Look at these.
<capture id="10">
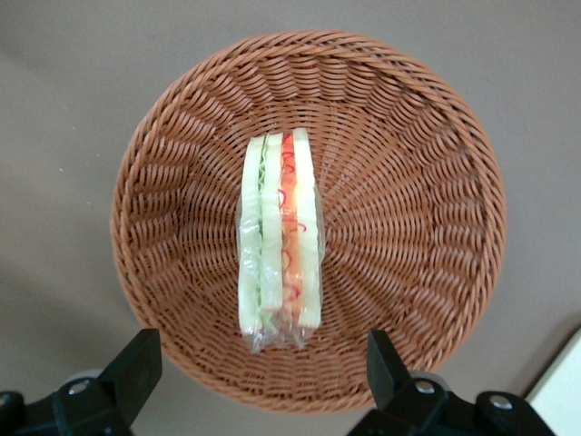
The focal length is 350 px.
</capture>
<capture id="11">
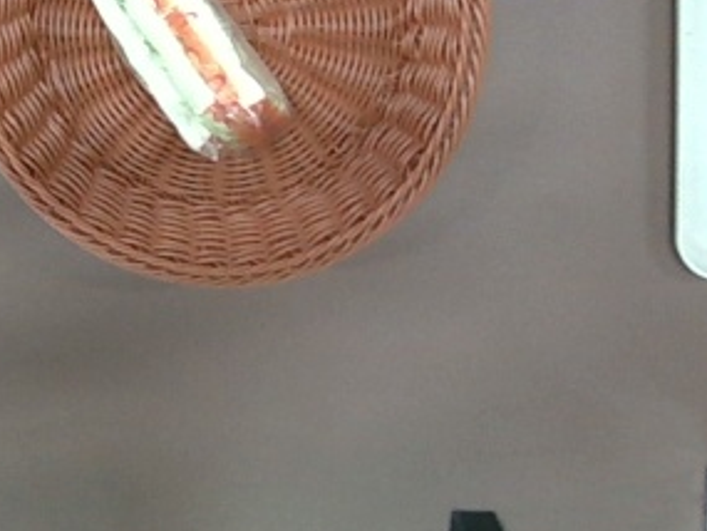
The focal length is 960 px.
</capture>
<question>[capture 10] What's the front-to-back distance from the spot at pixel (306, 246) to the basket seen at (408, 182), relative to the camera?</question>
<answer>8.0 cm.</answer>
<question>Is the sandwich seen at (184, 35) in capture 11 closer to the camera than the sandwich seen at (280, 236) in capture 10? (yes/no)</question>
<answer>No.</answer>
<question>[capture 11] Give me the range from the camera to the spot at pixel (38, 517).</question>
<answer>67.0 cm.</answer>
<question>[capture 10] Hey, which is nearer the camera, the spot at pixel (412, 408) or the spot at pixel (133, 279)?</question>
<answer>The spot at pixel (412, 408).</answer>
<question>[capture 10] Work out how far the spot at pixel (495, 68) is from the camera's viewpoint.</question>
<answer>29.0 cm.</answer>
